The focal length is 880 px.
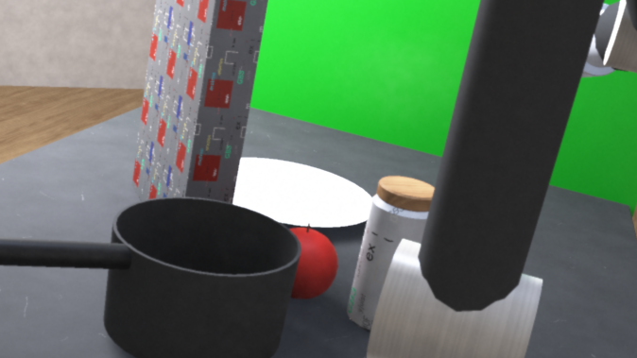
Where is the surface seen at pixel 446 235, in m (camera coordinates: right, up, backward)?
(0.082, -0.036, -0.563)

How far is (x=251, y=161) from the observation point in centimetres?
126.1

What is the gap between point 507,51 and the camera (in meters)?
0.51

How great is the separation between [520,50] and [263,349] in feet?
1.25

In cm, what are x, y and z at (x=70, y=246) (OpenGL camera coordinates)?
(-19.5, -5.3, -68.4)

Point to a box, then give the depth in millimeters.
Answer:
(198, 77), 891 millimeters

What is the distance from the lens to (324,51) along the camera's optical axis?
154.7 cm

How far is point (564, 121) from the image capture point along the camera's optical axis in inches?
21.06

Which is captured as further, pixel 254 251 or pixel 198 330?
pixel 254 251

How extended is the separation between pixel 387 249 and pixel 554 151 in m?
0.32

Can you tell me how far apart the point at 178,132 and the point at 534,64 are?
0.52 m

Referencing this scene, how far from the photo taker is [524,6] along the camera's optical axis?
19.60 inches

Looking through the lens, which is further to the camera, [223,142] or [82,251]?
[223,142]

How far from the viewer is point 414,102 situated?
152.9 cm

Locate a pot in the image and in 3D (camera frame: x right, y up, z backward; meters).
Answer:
[163, 295], at (-0.127, -0.095, -0.714)

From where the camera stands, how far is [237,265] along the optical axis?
0.87m

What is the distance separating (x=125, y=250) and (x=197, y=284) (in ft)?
0.23

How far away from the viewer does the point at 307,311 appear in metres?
0.89

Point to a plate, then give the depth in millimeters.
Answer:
(300, 194), 1202 millimeters
